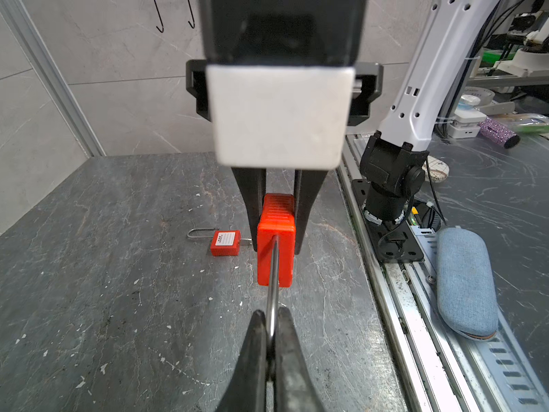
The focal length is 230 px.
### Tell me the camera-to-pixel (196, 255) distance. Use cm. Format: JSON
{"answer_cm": 40.5}

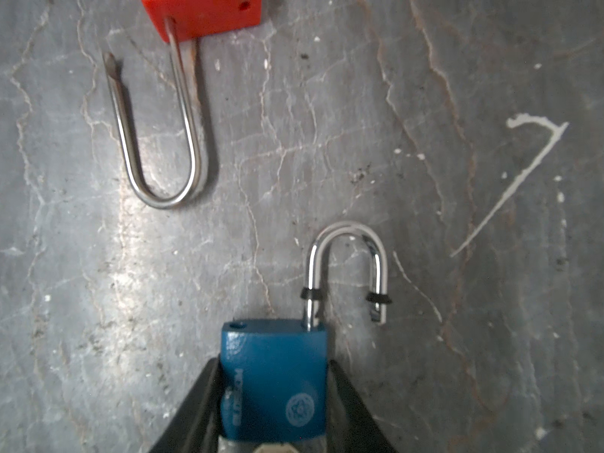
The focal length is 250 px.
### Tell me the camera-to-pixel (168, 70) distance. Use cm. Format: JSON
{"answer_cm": 9.3}

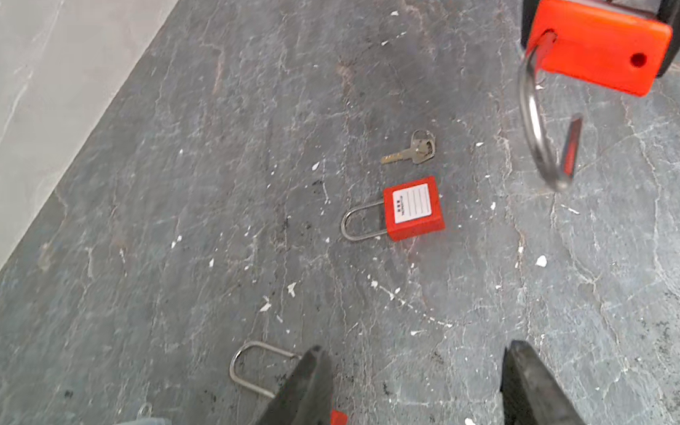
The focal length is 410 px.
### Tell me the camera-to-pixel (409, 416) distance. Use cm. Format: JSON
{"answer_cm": 29.5}

